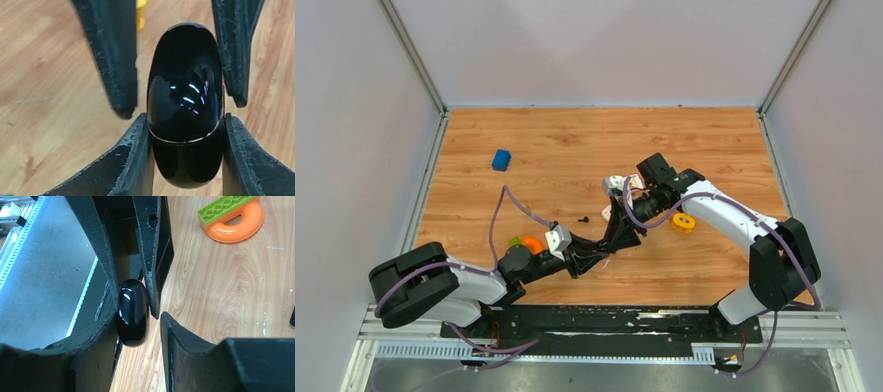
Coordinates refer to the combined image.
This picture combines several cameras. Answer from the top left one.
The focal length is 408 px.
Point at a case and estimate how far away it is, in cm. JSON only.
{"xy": [186, 91], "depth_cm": 11.7}
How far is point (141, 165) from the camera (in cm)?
10.7
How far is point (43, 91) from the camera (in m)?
0.35
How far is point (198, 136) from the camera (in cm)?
11.3
